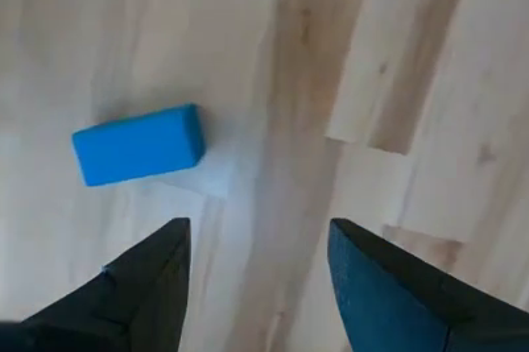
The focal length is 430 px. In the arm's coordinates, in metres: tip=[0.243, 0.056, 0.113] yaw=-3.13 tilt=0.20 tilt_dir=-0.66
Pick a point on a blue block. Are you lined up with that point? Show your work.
Blue block: at (137, 145)
Going straight down, the gripper lands at: (284, 151)
Gap right in the image ≈ -0.070 m
Gap up in the image ≈ 0.007 m
Image right, in the arm's axes = (cos(yaw), sin(yaw)) = (cos(-3.13), sin(-3.13)) = (-1.000, -0.012)
Image up, in the arm's axes = (-sin(yaw), cos(yaw)) = (0.012, -1.000)
Move = gap right · image right + gap up · image up = -0.070 · (-1.000, -0.012) + 0.007 · (0.012, -1.000) = (0.070, -0.006) m
Target = tip + move = (0.243, 0.056) + (0.070, -0.006) = (0.313, 0.050) m
Length of the move = √(0.070² + (-0.006)²) = 0.070 m
Lined up (within 0.02 m)? 0.070 ≥ 0.02, so no
